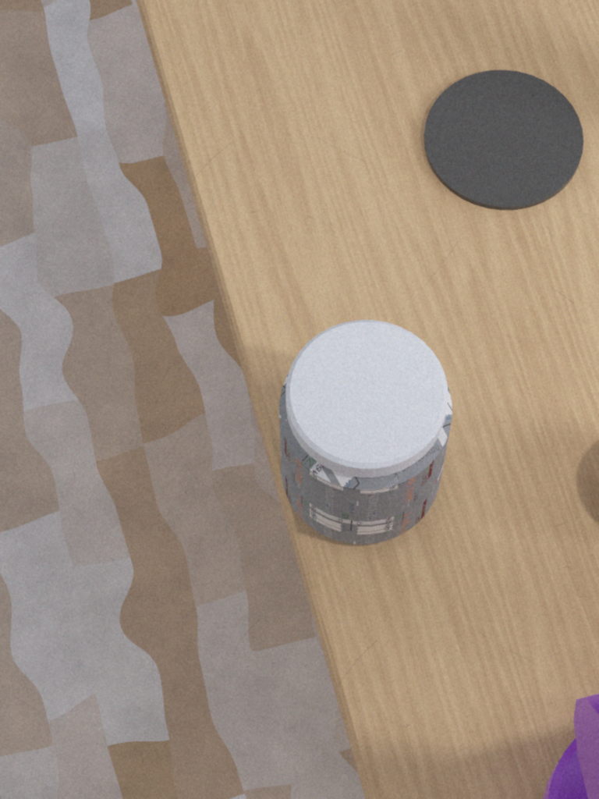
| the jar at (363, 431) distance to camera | 82 centimetres |
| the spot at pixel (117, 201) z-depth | 175 centimetres |
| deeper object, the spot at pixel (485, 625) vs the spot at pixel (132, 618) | The spot at pixel (132, 618) |
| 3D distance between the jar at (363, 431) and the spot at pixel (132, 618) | 80 centimetres |
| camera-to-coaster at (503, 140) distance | 100 centimetres |
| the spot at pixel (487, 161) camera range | 99 centimetres |
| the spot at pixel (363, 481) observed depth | 83 centimetres |
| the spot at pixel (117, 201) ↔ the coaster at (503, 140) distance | 81 centimetres |
